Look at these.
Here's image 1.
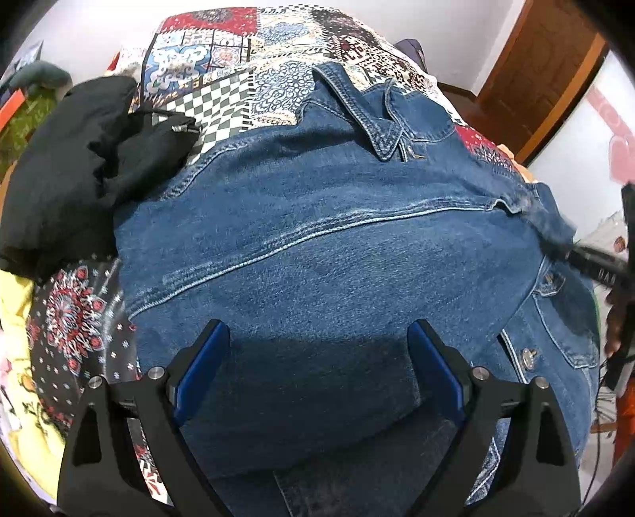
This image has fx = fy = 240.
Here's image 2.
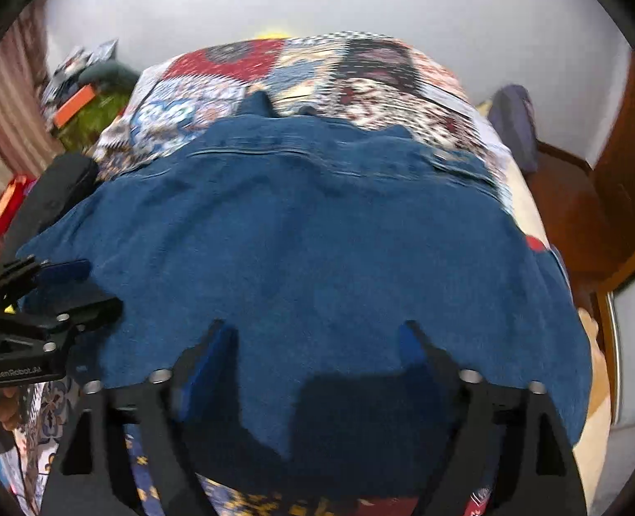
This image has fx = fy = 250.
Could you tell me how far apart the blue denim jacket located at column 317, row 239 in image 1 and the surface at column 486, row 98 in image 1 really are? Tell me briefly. 88.4 inches or so.
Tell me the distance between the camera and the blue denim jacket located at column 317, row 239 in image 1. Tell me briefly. It's about 5.5 inches away.
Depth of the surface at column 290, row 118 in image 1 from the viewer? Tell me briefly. Somewhere near 8.2 inches.
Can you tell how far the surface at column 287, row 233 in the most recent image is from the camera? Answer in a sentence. The camera is 5.7 inches from the surface at column 287, row 233 in the most recent image.
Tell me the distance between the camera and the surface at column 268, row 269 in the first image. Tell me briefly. It's 5.1 inches away.
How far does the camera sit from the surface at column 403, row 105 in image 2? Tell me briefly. Looks like 11.4 inches.
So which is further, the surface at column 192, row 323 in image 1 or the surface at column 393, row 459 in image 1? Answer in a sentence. The surface at column 192, row 323 in image 1 is further away.
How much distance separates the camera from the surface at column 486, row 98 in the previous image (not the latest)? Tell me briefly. About 52.2 inches from the camera.
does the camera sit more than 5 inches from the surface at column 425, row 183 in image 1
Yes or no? yes
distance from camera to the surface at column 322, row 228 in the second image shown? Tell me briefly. Around 5.9 inches.
